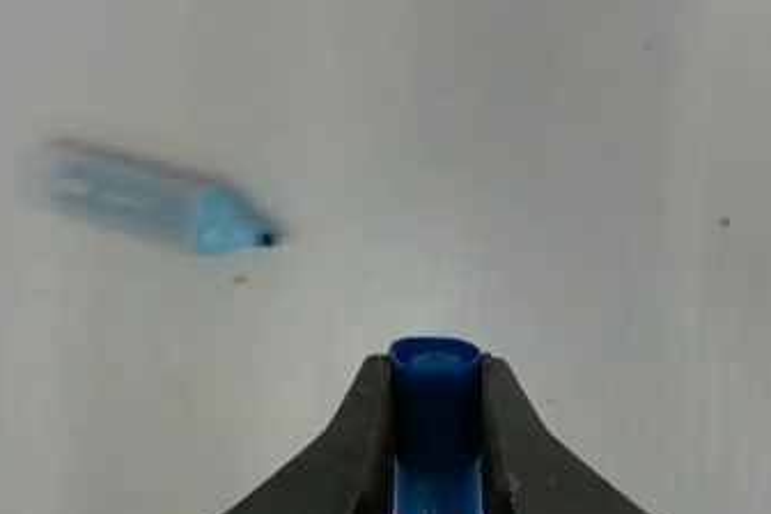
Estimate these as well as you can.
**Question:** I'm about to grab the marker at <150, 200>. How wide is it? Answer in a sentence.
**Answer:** The width of the marker at <150, 200> is 2.4 centimeters.

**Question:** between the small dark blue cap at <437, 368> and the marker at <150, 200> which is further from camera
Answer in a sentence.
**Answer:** From the camera's viewpoint, the farther of the small dark blue cap at <437, 368> and the marker at <150, 200> is the marker.

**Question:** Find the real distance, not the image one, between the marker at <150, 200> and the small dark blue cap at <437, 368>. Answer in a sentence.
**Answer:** distance from the marker at <150, 200> to the small dark blue cap at <437, 368> is roughly 19.3 centimeters

